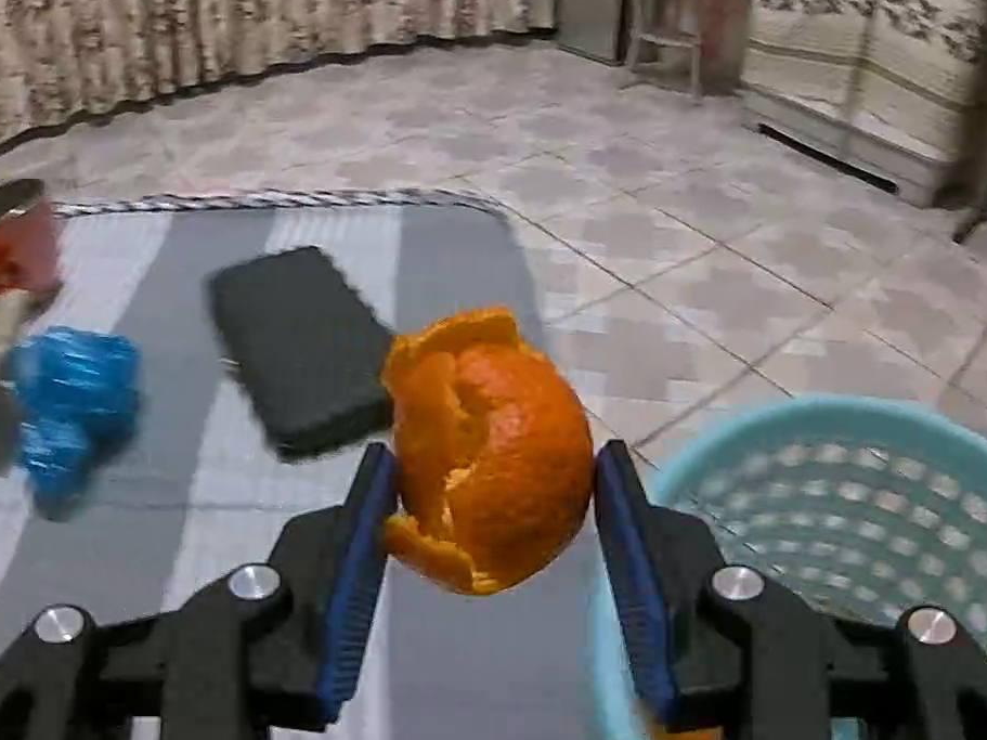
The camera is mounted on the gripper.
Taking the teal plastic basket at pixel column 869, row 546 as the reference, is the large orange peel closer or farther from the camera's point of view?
Closer.
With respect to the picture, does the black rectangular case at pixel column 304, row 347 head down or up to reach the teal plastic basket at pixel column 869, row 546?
Down.
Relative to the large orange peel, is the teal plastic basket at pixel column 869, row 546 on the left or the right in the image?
Right.
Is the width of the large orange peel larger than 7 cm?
No.
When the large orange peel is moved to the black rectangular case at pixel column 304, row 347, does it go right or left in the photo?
Left.
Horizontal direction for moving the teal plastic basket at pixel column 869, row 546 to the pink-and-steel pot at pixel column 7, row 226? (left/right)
Left.
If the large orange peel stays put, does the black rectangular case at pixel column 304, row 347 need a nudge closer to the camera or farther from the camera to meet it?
Closer.
